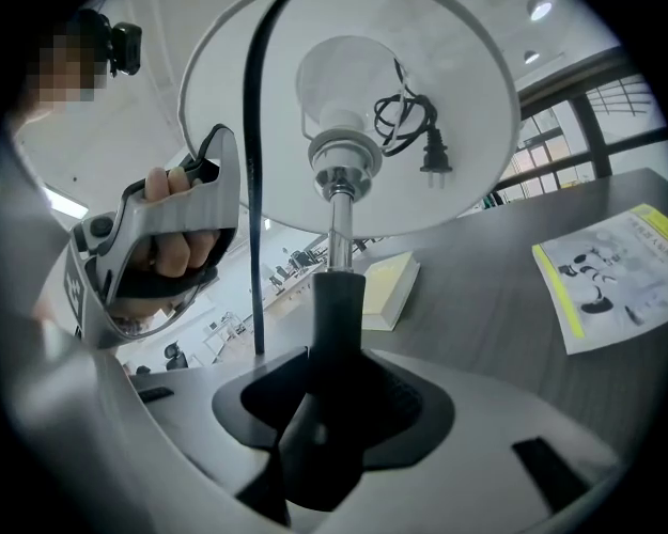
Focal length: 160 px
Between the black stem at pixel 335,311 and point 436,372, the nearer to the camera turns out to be the black stem at pixel 335,311.
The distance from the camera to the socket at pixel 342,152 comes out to 3.7 inches.
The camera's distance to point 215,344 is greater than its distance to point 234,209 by 142.6 inches.
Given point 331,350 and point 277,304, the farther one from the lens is point 277,304.
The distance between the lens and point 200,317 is 143.2 inches.
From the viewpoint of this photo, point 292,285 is 69.5 inches away.
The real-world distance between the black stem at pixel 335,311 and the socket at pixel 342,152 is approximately 4.0 inches.
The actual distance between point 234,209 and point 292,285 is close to 68.2 inches.
